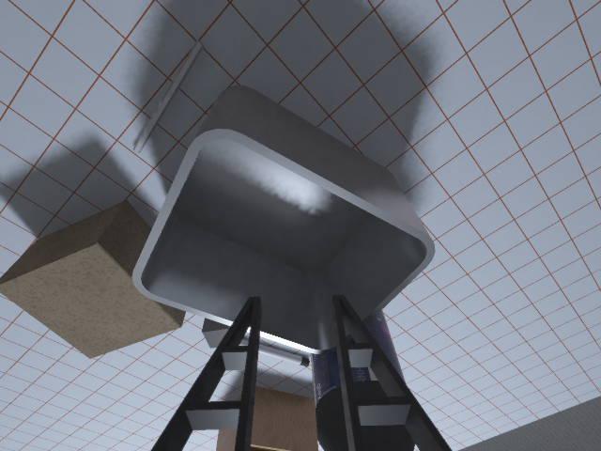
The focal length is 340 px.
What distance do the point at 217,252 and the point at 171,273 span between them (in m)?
0.045

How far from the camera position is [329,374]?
0.768 ft

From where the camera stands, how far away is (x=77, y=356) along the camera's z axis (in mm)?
355

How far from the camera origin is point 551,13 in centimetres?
19.9

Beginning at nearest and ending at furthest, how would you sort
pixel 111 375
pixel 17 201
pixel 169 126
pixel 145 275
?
pixel 145 275, pixel 169 126, pixel 17 201, pixel 111 375

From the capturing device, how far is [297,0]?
0.189 metres

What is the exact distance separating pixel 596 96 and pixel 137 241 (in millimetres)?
329

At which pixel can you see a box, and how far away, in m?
(90, 284), 0.229 m

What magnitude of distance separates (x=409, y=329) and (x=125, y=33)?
1.128 ft

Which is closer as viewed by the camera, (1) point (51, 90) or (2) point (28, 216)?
(1) point (51, 90)

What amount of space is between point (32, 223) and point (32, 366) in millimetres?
196

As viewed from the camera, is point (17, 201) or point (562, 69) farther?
point (17, 201)

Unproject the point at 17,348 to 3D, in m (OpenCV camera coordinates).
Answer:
(-0.283, 0.122, 0.342)

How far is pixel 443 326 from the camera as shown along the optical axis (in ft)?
1.169

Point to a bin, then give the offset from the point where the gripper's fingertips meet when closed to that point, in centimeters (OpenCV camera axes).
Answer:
(280, 226), offset (-1.5, -2.3, 16.5)

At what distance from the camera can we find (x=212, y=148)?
232mm

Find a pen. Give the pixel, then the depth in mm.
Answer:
(280,354), 358 mm

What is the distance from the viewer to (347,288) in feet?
0.833

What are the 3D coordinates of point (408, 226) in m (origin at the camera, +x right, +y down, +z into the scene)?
(0.057, 0.001, 0.181)

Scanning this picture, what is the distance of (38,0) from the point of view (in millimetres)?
183
